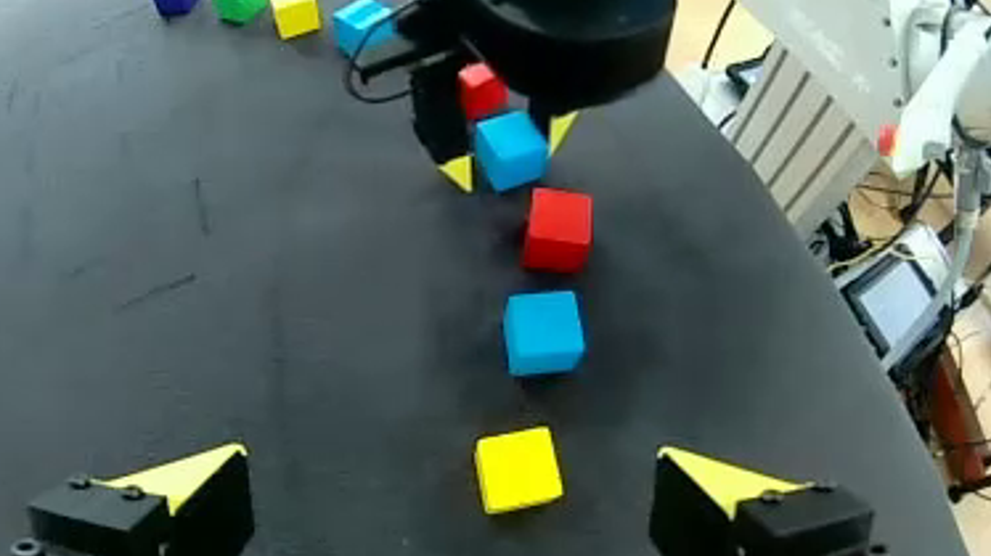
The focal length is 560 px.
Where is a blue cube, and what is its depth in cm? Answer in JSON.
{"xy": [544, 326], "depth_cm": 24.4}
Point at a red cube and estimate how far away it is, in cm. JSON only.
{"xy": [563, 215], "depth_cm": 27.4}
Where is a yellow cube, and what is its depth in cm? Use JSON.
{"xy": [515, 464], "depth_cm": 21.4}
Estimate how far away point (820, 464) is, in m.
0.235
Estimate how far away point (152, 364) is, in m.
0.261
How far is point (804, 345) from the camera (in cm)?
27.0
